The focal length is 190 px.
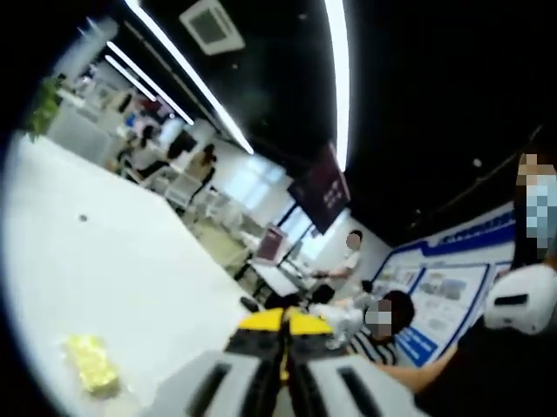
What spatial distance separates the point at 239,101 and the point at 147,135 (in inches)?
93.49

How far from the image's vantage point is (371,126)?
2.106 metres

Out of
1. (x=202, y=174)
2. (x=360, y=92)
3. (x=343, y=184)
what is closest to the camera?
(x=343, y=184)

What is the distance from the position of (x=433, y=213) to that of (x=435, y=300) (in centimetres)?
176.3

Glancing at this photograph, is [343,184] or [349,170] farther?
[349,170]

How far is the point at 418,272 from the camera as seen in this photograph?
186.4 centimetres

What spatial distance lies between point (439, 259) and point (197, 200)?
12.814 feet

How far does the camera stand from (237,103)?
3774mm

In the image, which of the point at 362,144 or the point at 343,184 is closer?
the point at 343,184

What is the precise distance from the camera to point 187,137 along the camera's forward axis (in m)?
2.979

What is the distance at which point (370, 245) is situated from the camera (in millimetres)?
3985

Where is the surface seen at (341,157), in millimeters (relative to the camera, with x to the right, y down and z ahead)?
(947, -802, 2606)

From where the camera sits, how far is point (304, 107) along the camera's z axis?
280.5 cm

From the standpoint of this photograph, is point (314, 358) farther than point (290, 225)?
No

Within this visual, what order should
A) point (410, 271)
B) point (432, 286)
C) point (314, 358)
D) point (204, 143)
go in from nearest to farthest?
1. point (314, 358)
2. point (432, 286)
3. point (410, 271)
4. point (204, 143)

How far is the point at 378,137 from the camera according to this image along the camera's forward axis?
219.1cm

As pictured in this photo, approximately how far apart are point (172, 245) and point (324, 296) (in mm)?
1863

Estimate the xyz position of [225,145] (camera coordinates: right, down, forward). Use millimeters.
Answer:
(-1798, -2141, 5750)

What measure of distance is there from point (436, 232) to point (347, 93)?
8.060 ft

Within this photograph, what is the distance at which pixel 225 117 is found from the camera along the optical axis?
165.76 inches

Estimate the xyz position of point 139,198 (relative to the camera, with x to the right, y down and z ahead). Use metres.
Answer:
(-0.768, -0.073, 0.789)

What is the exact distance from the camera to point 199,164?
2919mm

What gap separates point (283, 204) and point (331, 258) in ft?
6.240
